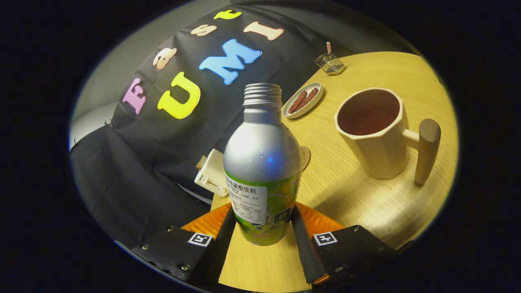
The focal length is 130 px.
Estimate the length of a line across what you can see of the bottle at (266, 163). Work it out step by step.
Real size: about 5.6 cm
Endpoints: (223, 165), (300, 163)
Size in pixels = sqrt((300 - 223)^2 + (165 - 163)^2) = 77 px
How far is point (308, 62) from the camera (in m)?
0.64
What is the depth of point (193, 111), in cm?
67.4
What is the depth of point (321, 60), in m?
0.45
